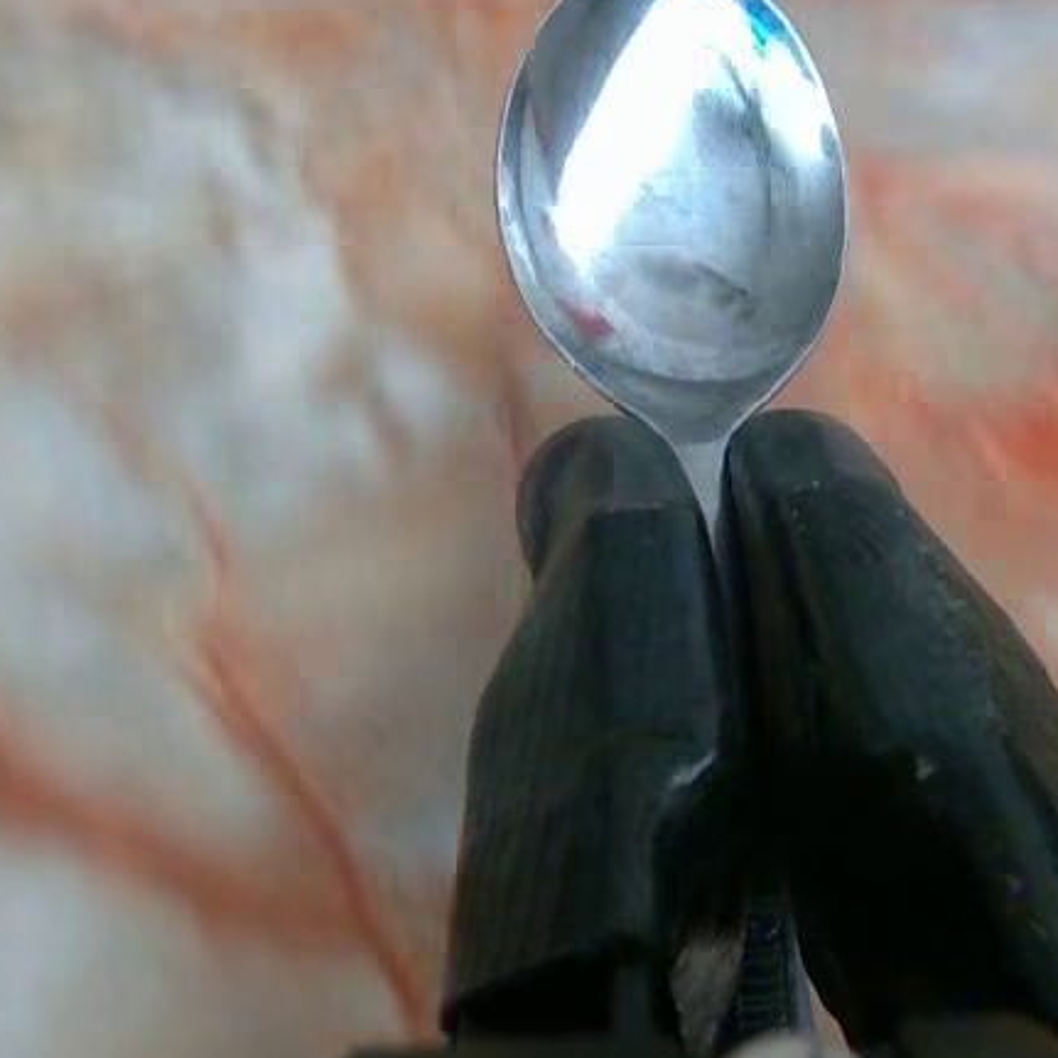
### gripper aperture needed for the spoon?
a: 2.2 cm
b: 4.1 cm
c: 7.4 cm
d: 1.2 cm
b

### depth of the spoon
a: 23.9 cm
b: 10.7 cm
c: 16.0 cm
b

